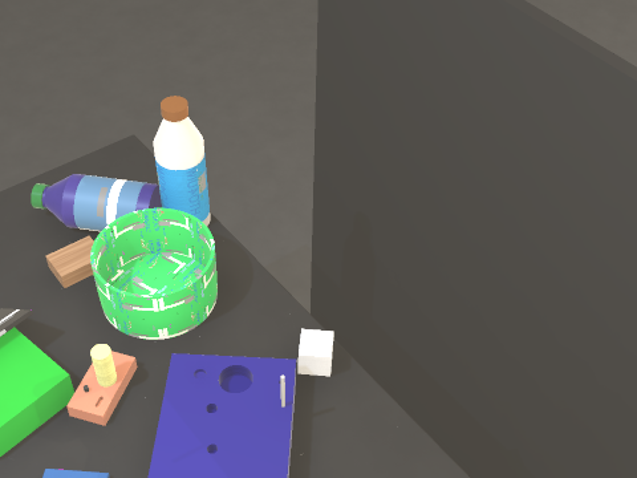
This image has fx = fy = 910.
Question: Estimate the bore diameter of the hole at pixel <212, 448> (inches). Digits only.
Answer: 0.4

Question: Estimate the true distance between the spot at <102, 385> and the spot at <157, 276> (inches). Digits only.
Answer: 6.6

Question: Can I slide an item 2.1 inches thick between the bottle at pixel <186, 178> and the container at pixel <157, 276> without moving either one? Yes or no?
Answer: no

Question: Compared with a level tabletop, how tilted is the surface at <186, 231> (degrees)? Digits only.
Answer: 90

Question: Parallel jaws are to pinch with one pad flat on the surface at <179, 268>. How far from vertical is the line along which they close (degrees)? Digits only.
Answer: 0

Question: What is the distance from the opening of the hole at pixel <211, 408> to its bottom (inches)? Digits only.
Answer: 0.4

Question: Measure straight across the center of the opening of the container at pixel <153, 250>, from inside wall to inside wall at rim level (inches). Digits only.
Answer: 5.0

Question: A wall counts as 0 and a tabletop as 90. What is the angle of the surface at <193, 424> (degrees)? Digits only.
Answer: 90

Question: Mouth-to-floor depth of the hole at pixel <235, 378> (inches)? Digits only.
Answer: 0.7

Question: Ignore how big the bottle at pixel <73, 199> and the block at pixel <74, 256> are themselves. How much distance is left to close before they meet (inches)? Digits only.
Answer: 0.4

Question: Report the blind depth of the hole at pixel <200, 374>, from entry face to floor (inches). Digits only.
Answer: 0.2

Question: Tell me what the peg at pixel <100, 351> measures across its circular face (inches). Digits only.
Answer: 0.8

